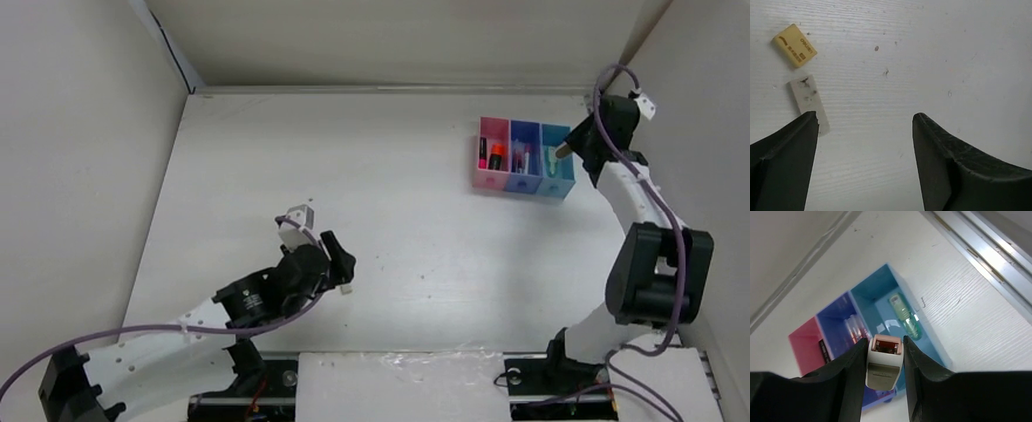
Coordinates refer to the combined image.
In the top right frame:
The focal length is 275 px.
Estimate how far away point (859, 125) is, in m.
0.266
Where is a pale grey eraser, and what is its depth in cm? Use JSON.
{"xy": [809, 99], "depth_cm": 23.4}
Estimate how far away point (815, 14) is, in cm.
24.9
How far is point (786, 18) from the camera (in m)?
0.237
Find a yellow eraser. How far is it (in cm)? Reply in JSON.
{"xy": [795, 45], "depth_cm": 22.8}
